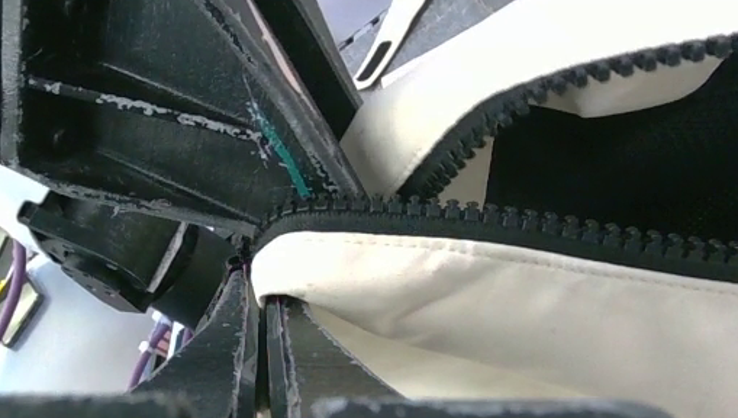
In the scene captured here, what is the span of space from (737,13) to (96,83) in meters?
0.12

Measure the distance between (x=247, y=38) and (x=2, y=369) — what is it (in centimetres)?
70.9

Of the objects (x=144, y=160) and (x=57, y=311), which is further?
(x=57, y=311)

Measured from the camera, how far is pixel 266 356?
0.318 feet

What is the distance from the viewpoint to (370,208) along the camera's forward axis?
12.3cm

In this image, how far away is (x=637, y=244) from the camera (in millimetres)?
126

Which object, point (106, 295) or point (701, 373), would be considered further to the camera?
point (106, 295)

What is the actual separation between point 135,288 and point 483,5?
0.29 meters

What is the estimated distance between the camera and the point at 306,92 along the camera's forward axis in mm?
134

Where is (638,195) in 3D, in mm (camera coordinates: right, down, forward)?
(89, -5, 226)

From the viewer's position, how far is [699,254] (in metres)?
0.13

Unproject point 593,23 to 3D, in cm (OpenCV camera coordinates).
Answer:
(4.4, -3.7, 13.4)

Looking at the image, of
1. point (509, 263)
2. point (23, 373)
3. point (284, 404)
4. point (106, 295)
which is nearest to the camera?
point (284, 404)

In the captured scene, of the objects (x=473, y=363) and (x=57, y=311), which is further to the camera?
(x=57, y=311)

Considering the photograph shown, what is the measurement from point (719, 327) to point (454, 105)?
0.07 meters

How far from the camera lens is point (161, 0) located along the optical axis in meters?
0.12

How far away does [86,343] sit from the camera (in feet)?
1.82

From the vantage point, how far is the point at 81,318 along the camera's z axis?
59.1 centimetres

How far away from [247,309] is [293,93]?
0.04 metres

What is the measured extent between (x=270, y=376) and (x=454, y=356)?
2.26 inches

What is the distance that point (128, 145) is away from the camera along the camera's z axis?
0.14 metres

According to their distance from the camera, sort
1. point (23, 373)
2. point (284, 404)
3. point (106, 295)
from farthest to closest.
point (23, 373), point (106, 295), point (284, 404)

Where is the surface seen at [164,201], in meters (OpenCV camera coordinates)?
(-0.046, -0.002, 0.136)
